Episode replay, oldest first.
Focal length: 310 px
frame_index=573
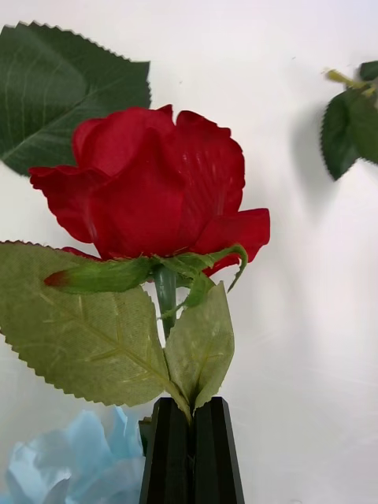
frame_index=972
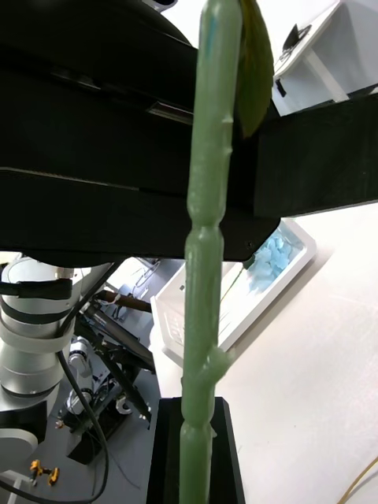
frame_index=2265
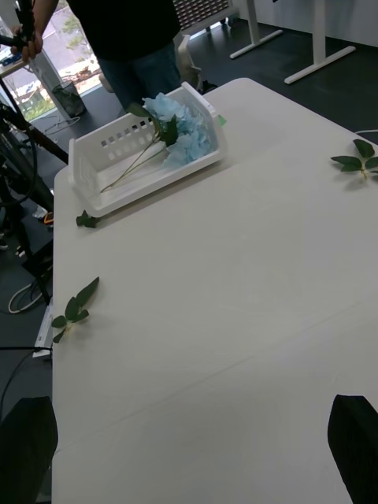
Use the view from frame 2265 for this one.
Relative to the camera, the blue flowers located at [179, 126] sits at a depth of 72.6 cm.
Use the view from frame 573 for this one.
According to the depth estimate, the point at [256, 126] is 19.4 cm from the camera.
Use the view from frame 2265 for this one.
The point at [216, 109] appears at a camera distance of 94.9 cm.
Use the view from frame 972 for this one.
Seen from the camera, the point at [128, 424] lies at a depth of 221.6 cm.
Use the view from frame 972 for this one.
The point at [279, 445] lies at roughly 43.0 cm from the camera.
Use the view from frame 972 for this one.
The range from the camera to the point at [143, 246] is 9.3 cm.
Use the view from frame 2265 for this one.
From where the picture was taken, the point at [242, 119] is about 85.4 cm away.
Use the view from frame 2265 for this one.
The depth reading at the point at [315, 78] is 233.3 cm.
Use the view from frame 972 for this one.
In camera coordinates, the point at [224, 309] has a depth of 74.1 cm.
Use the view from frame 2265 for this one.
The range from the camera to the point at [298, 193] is 59.5 cm.
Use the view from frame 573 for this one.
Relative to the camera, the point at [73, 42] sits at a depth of 16.9 cm.
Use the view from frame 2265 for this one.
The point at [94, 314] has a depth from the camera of 57.5 cm.
